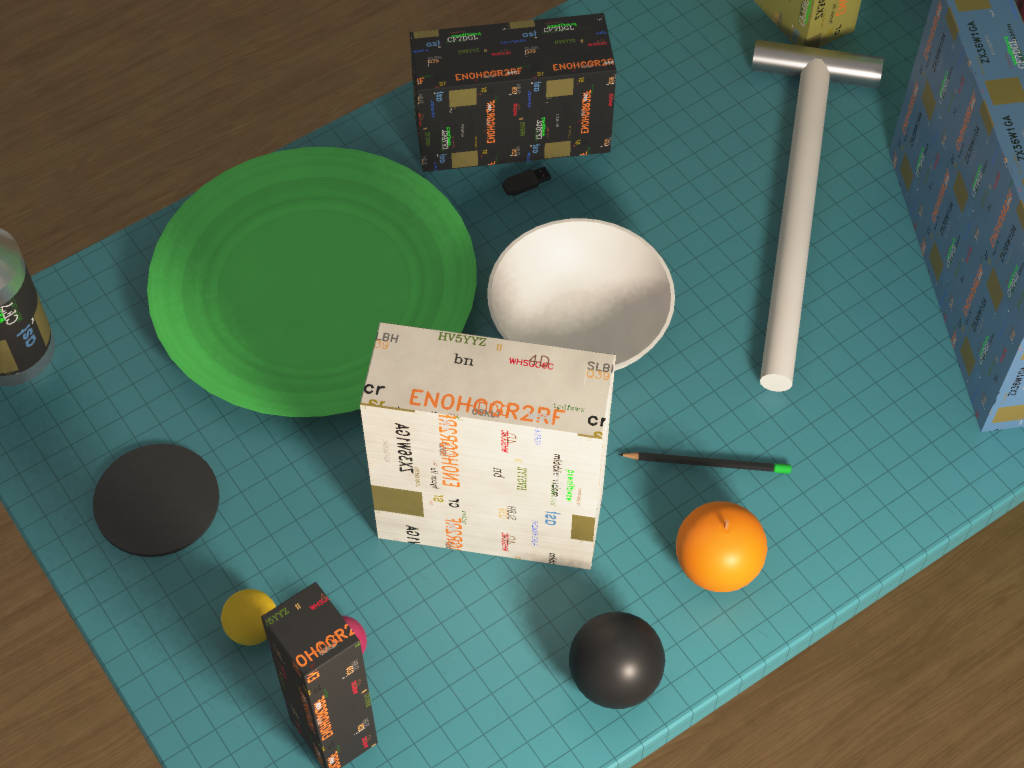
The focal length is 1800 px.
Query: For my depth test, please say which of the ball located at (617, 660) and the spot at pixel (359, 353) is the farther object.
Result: spot at pixel (359, 353)
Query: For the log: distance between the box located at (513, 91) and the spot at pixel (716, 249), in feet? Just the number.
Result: 0.7
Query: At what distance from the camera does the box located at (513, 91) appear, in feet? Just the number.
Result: 4.7
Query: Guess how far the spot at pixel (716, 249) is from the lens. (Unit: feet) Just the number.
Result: 4.8
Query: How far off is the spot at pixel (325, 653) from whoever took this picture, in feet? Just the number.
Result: 3.6
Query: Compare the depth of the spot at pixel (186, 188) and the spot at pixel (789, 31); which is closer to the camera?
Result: spot at pixel (789, 31)
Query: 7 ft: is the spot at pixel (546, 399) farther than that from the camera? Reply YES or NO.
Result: NO
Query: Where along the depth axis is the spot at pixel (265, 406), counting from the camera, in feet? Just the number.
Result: 4.5
